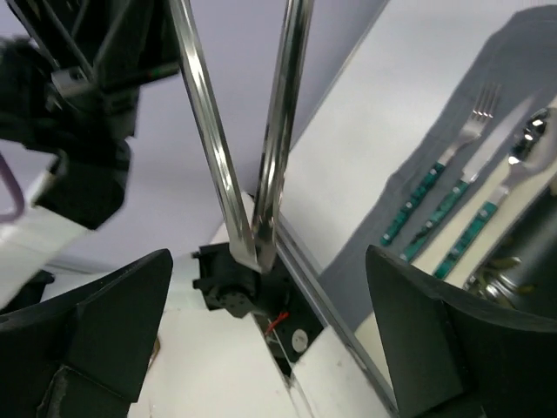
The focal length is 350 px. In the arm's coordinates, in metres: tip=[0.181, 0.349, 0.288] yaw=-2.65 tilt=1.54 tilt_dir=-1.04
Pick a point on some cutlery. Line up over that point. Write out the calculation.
Cutlery: pixel (488, 97)
Where the gripper would land: (508, 355)
Offset right in the image ≈ 0.083 m (as if seen from straight overhead; perspective puts the point's pixel left of the landing spot)
Offset up in the image ≈ 0.250 m
Image right, in the arm's axes = (cos(yaw), sin(yaw)) = (cos(-2.65), sin(-2.65)) = (-0.882, -0.472)
Image up, in the arm's axes = (-sin(yaw), cos(yaw)) = (0.472, -0.882)
Move = offset right × image right + offset up × image up = 0.083 × (-0.882, -0.472) + 0.250 × (0.472, -0.882) = (0.045, -0.260) m
Goal = tip + move = (0.181, 0.349) + (0.045, -0.260) = (0.226, 0.089) m
Length of the move = √(0.045² + (-0.260)²) = 0.264 m
Lined up already (within 0.02 m)? 0.264 ≥ 0.02, so no
